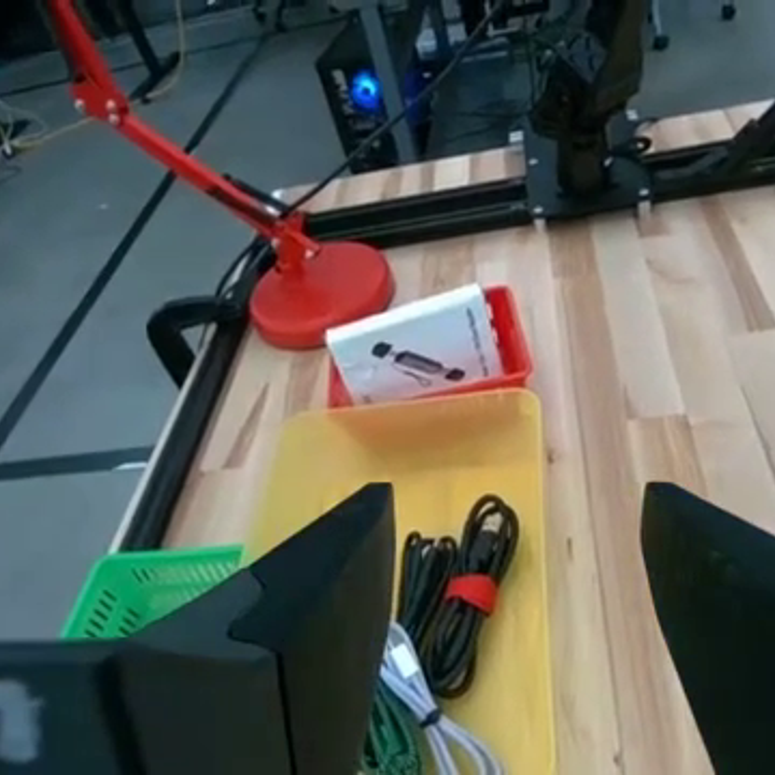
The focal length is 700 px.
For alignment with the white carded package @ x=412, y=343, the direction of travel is left.
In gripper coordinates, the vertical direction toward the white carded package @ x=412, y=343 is down.
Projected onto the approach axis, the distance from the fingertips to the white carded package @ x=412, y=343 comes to 398 mm.
